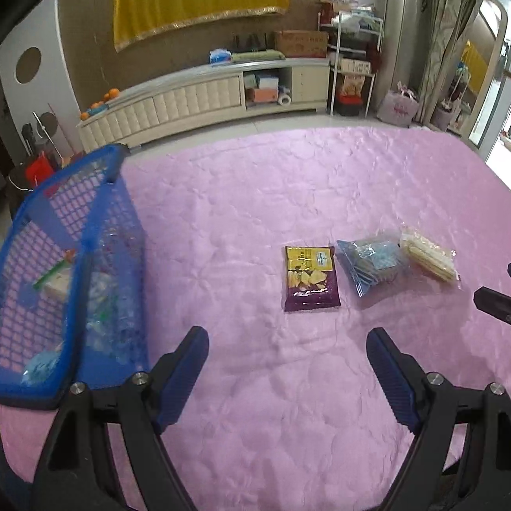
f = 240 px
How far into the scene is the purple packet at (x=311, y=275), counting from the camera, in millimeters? That's 229 mm.
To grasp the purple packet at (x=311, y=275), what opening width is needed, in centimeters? Looks like 4.8 cm.
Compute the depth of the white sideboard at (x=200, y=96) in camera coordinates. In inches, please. Roughly 43.3 in.
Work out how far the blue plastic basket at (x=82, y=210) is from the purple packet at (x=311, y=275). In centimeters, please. Around 29.5 cm, point to point.
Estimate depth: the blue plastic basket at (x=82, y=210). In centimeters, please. That's 22.0 cm.
